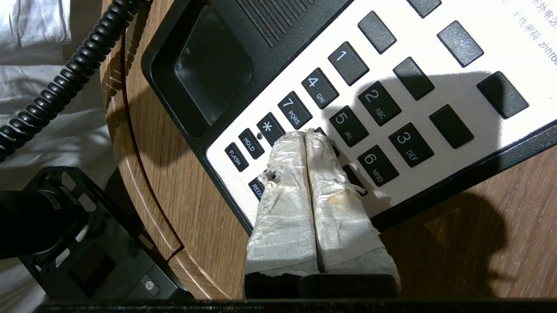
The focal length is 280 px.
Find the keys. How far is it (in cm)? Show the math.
Pixel: (348, 126)
Opposite edges: (338, 112), (359, 141)
Span in the image = √((359 - 338)² + (141 - 112)²) = 36 px
Actual span ≈ 1.5 cm
Distance from the camera = focal length × actual span / span in the image = 280 × 1.5 / 36 = 11.7 cm
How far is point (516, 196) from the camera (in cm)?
12.9
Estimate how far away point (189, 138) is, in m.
0.159
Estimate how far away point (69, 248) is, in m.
0.387
